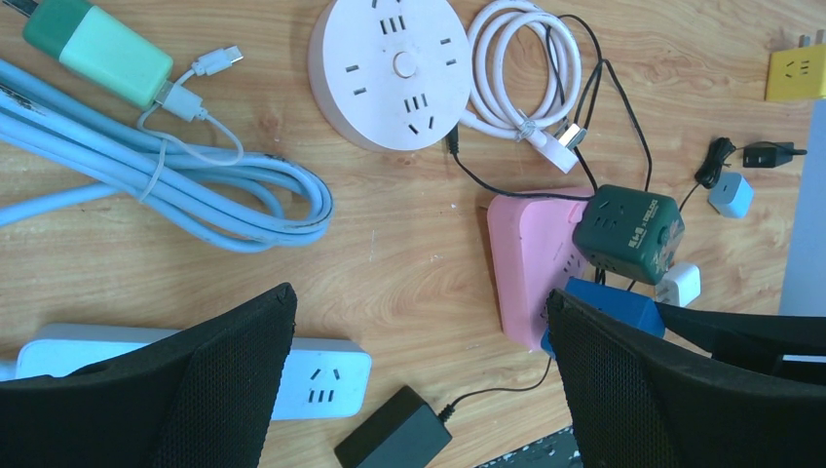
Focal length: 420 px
In distance from the camera, the white power strip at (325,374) compared with the green charger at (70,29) is farther.
If the robot picked up the green charger, it would carry it to the black adapter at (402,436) by moving it to the right in the frame.
Horizontally in the image, the green charger is, relative to the white power strip, to the left.
the black adapter is the destination; in depth from the camera, the green charger goes farther
Sliding the green charger over to the white power strip would move it in the image in this vertical direction: down.
